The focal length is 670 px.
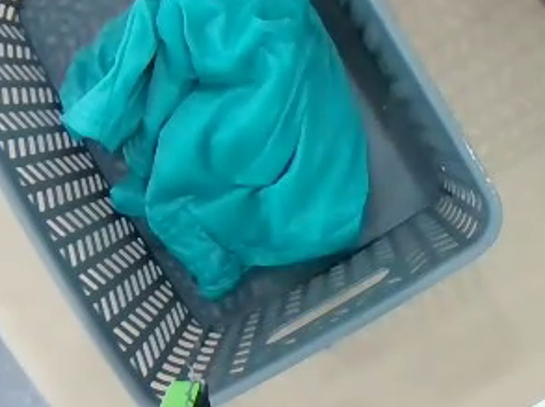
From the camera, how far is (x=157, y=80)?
39.1 centimetres

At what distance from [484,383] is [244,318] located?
18.2cm

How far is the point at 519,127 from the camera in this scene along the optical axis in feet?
1.44

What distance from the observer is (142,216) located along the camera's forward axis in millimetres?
439

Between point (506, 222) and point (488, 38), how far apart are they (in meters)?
0.13

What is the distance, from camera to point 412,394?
474mm

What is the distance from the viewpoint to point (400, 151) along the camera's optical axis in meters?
0.44

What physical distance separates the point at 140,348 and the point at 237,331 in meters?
0.08

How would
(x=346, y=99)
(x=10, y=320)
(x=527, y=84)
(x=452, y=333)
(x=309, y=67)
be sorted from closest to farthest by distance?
(x=309, y=67)
(x=346, y=99)
(x=527, y=84)
(x=452, y=333)
(x=10, y=320)

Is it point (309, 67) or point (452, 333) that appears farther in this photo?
point (452, 333)

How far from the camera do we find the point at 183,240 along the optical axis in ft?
1.39

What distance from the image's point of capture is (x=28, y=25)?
46.0 cm

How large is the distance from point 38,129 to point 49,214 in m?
0.07

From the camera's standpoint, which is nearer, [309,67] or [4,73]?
[309,67]

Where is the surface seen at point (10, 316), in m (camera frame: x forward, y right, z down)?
(0.496, -0.207, 0.088)

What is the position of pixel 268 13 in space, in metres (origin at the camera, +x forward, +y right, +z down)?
(0.353, -0.004, -0.102)

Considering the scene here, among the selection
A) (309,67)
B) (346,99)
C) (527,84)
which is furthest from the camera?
(527,84)

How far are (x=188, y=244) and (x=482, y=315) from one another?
8.33 inches

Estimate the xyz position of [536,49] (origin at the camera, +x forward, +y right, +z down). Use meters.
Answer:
(0.428, 0.180, -0.106)

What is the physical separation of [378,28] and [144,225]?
0.22 m

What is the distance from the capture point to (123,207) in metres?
0.43

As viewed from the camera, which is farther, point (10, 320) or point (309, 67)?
point (10, 320)

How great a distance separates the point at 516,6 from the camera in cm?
42.6
